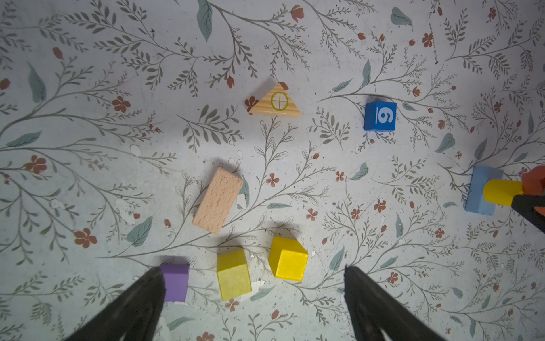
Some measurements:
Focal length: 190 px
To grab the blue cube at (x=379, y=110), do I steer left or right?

right

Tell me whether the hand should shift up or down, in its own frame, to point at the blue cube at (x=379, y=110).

up

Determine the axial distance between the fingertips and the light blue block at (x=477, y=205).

0.144 meters

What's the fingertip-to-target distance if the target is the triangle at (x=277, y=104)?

0.154 meters

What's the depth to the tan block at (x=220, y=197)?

0.195 meters

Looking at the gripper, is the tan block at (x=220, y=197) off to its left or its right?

left

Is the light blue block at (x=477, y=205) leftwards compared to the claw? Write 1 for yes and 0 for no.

0

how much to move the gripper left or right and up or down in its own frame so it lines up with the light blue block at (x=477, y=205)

right: 0.299 meters / down: 0.068 meters

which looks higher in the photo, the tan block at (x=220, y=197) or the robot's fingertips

the tan block at (x=220, y=197)

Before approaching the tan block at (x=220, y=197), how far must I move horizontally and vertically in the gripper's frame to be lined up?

left: 0.035 meters / down: 0.024 meters

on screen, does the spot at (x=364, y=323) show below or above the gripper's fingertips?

below

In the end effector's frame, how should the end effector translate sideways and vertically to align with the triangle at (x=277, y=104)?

right: 0.023 meters / up: 0.054 meters

